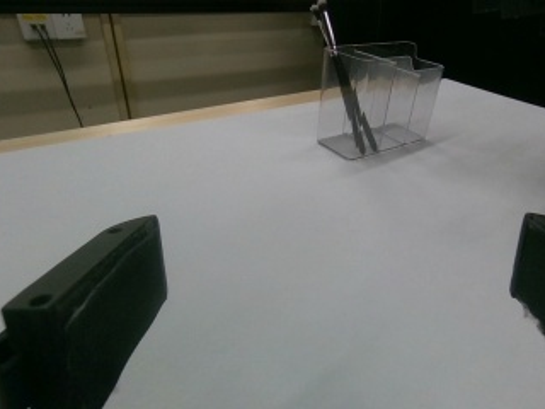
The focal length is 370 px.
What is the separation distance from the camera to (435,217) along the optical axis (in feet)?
0.961

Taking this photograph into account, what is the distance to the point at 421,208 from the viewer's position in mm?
304

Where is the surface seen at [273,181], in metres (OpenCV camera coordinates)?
(0.002, -0.021, 0.336)

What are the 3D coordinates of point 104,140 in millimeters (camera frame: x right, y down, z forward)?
(-172, -66, 396)

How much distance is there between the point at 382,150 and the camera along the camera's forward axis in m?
0.391

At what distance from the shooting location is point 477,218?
11.52 inches

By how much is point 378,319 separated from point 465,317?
5.2 centimetres

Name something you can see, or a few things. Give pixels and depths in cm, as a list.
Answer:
- organizer (397, 91): 35.7 cm

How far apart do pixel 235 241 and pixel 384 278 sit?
104 mm

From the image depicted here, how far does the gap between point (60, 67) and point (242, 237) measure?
1303 millimetres

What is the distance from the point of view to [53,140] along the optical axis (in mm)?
444

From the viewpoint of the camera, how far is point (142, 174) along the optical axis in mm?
339

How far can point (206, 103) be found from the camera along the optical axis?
1.615 meters

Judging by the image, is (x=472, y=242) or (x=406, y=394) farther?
(x=472, y=242)

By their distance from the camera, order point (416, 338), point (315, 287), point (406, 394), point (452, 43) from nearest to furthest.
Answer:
1. point (406, 394)
2. point (416, 338)
3. point (315, 287)
4. point (452, 43)

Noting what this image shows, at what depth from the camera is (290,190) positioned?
0.323m

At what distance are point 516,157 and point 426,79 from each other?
140 millimetres

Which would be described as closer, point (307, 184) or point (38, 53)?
point (307, 184)
